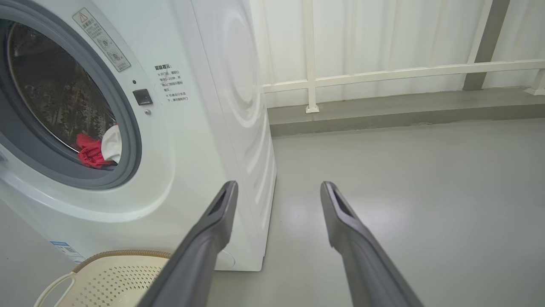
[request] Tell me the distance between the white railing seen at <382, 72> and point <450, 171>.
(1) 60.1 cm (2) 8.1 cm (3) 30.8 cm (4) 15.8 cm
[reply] 1
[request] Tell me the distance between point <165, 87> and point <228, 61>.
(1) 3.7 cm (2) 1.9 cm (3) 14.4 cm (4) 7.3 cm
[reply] 3
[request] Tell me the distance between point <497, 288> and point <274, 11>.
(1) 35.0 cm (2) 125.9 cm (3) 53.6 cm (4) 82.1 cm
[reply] 2
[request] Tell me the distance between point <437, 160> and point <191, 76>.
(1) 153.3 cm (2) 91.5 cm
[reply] 2
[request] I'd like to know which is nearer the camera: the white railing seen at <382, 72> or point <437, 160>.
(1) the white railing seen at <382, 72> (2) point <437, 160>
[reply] 2
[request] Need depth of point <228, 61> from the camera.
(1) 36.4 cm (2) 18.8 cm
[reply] 1
